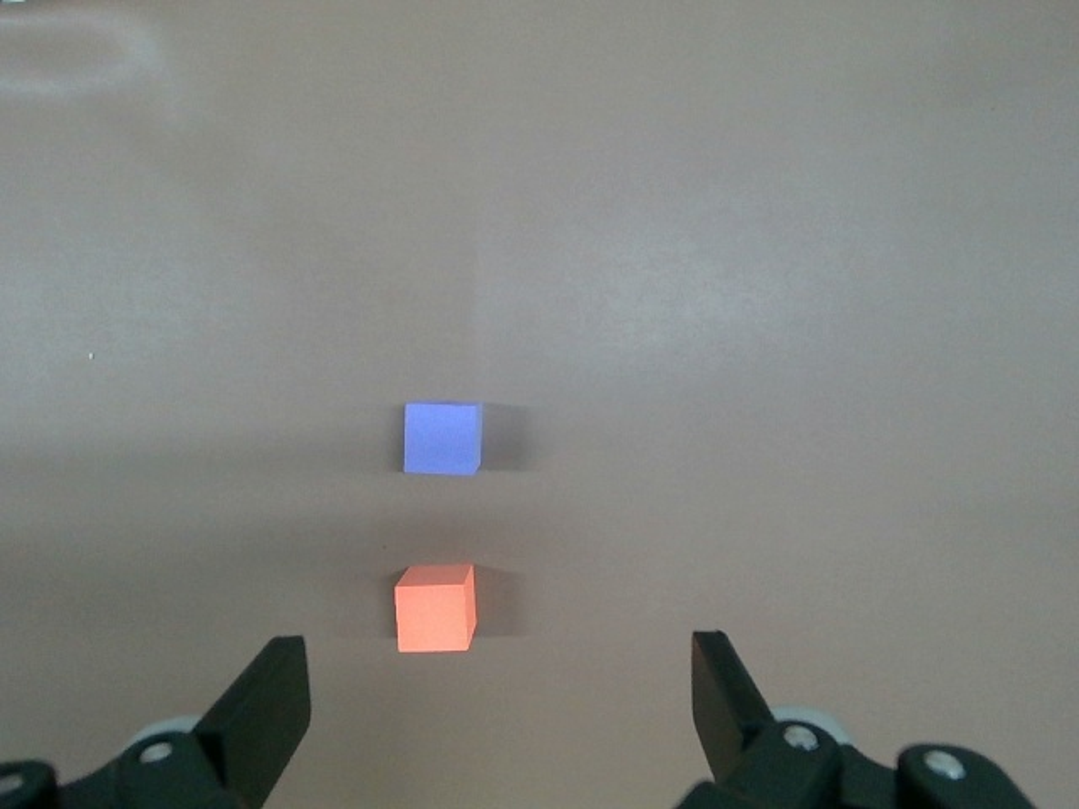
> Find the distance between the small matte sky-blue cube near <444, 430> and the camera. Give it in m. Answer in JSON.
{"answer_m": 0.554}
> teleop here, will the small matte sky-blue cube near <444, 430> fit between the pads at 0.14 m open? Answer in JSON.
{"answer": true}
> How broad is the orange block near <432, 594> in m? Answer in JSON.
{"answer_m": 0.068}
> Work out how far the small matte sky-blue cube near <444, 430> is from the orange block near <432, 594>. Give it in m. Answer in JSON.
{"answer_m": 0.146}
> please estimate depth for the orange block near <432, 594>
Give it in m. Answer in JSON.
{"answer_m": 0.571}
